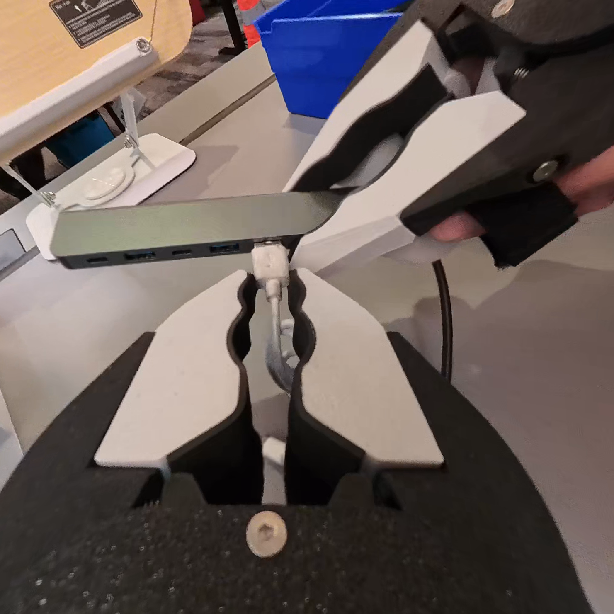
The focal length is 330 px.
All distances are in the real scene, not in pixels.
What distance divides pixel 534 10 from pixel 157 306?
0.279m

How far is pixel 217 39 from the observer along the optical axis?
3.027 metres

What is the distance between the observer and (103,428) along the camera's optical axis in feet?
0.212

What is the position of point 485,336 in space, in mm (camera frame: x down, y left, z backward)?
(17, -104, -211)

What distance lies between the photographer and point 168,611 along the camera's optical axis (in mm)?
41

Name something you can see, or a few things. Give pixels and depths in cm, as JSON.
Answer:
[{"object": "table", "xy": [520, 399], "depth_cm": 18.9}]

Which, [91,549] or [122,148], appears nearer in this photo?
[91,549]

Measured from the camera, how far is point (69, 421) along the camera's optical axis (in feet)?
0.213

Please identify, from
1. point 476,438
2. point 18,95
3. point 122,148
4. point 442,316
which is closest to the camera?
point 476,438

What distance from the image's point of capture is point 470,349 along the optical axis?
20.9cm

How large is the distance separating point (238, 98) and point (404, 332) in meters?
0.468

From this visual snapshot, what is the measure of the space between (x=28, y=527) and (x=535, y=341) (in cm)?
23.2

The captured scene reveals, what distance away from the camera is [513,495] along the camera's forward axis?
0.062m

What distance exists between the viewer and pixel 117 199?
398 millimetres

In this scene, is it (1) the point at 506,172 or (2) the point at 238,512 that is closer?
(2) the point at 238,512

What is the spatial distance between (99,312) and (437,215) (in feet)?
0.981

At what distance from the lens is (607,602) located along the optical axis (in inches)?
5.61

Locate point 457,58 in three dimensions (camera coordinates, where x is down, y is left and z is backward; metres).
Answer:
(-0.094, -0.055, -0.131)
